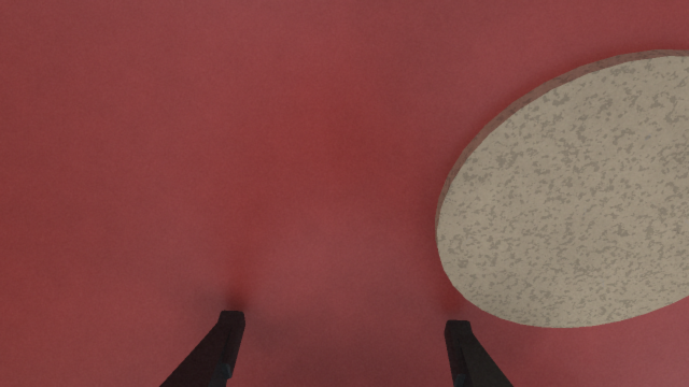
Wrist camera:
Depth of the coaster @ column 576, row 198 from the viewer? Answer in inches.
4.2 inches
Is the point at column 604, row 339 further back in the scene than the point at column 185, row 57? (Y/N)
Y
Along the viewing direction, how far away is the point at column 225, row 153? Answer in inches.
4.2 inches
